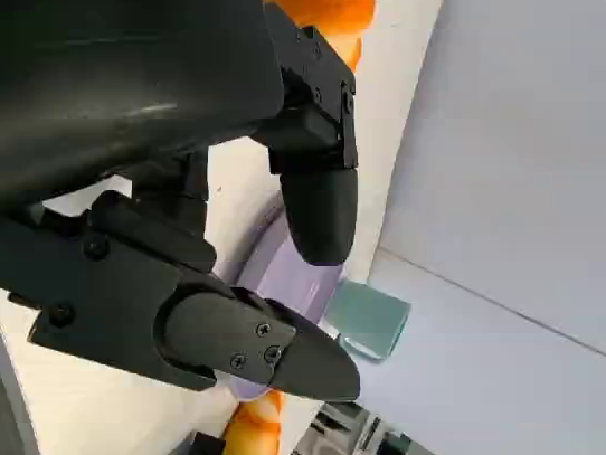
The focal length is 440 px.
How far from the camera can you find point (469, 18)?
0.51 meters

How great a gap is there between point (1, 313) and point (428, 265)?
0.60 m

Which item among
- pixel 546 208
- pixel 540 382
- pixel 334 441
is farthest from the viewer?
pixel 334 441

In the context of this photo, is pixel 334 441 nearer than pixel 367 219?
No

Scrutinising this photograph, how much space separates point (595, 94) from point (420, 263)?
320 mm

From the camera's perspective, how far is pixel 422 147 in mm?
610

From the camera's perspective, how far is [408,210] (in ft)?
2.18

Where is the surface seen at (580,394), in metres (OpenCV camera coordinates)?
(0.382, 0.231, 0.612)

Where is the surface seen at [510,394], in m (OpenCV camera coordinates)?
(0.318, 0.257, 0.681)

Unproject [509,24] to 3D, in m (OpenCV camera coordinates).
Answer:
(0.229, -0.228, 0.492)

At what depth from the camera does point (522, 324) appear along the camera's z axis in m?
0.62

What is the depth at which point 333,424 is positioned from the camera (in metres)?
1.92

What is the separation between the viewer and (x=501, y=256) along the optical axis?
60.5 cm

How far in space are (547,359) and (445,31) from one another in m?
0.47

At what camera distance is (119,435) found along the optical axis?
0.27m

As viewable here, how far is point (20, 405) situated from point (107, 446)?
0.297ft

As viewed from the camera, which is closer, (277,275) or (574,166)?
(277,275)

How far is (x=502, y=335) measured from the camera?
65.1 centimetres

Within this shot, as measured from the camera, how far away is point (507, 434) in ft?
2.35

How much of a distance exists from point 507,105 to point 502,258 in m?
0.21

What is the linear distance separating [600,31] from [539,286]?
0.31m

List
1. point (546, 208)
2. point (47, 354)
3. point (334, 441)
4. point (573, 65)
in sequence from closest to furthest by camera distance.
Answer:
1. point (47, 354)
2. point (573, 65)
3. point (546, 208)
4. point (334, 441)

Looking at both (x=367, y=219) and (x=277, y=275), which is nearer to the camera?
(x=277, y=275)
